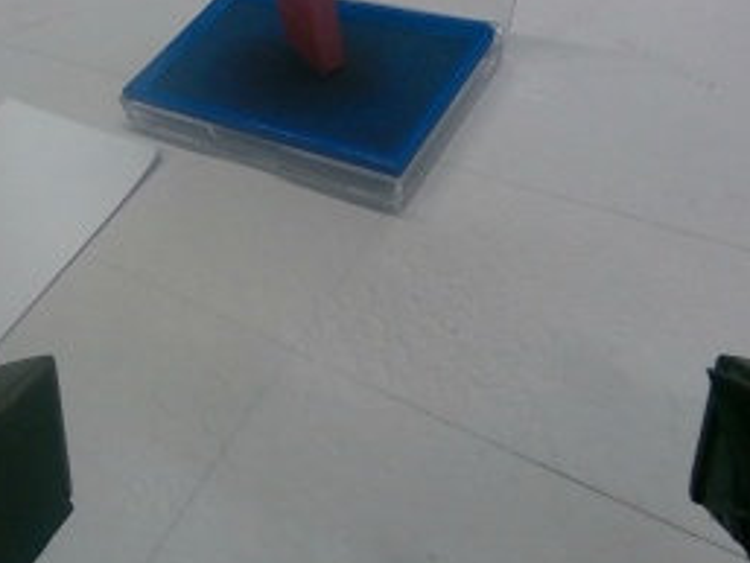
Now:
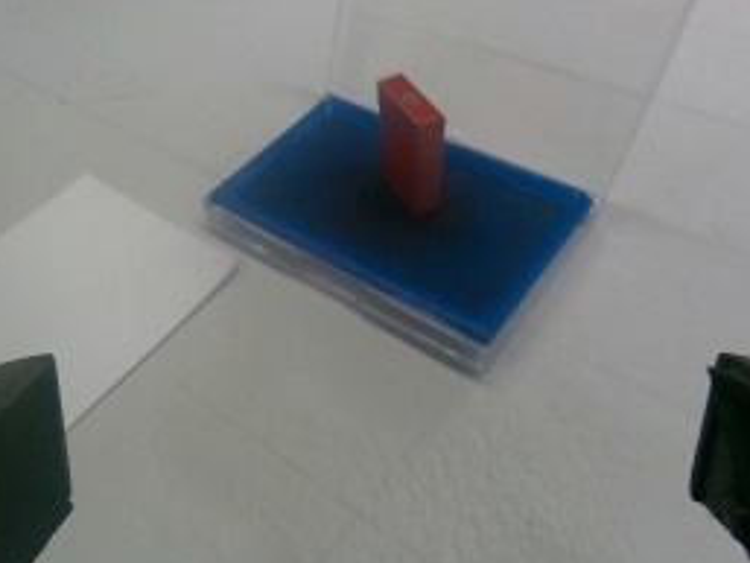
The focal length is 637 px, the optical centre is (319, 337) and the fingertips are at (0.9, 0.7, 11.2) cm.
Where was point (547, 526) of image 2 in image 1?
[471, 331]
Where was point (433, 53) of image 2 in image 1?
out of view
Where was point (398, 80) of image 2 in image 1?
out of view
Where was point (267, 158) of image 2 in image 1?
[176, 50]
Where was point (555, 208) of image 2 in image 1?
[459, 43]
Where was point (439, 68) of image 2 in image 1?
out of view
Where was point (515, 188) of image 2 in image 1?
[417, 32]
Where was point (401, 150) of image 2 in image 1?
[298, 14]
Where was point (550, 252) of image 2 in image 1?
[455, 83]
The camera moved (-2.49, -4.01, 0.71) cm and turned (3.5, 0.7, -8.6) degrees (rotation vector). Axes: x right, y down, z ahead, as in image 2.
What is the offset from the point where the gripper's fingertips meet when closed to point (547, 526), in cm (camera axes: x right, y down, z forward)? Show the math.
In image 1: (471, 331)
Lens distortion: small
Corrected for the turn = (471, 331) rotated by (-3.5, -0.7, 8.6) degrees = (459, 392)
Shift in y = 392 − 526 = -134 px
Pixels from centre = 392 − 337 = 55 px
Depth = (focal length × move down − pixels from centre × move ahead) ÷ shift = (637 × (-4.01) − 55 × 0.71) ÷ (-134) = (-2554.37 − 39.05) ÷ (-134) = -2593.42 ÷ (-134) = 19.4 cm
Right of the camera = (x − centre x) × depth ÷ focal length = (547 − 319) × 19.4 ÷ 637 = 6.9 cm
Down from the camera = (y − centre y) × depth ÷ focal length = (526 − 337) × 19.4 ÷ 637 = 5.8 cm
From the fingertips = (right, down, depth) − fingertips = (6.9, 5.8, 19.4) − (0.9, 0.7, 11.2) = (6.0, 5.1, 8.2) cm
Between the fingers? no
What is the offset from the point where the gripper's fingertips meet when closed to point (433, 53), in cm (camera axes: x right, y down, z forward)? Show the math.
In image 1: out of view, so can't triangulate
Depth by eye ≈ 31.4 cm
Right of the camera = (x − centre x) × depth ÷ focal length = (433 − 319) × 31.4 ÷ 637 = 5.6 cm
Down from the camera = (y − centre y) × depth ÷ focal length = (53 − 337) × 31.4 ÷ 637 = -14.0 cm
From the fingertips = (right, down, depth) − fingertips = (5.6, -14.0, 31.4) − (0.9, 0.7, 11.2) = (4.7, -14.7, 20.2) cm
Between the fingers? no
